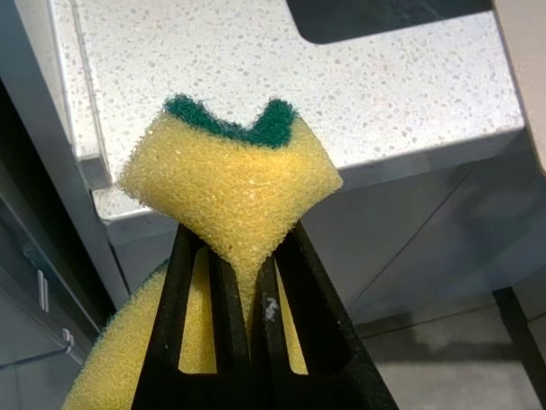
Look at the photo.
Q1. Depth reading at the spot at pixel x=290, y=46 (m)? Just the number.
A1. 0.419

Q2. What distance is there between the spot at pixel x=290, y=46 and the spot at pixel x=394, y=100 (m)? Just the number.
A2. 0.081

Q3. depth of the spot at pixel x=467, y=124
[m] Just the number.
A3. 0.405

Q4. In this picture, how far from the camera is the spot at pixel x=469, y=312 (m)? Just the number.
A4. 1.274

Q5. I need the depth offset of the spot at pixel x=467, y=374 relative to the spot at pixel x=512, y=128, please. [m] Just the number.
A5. 0.809

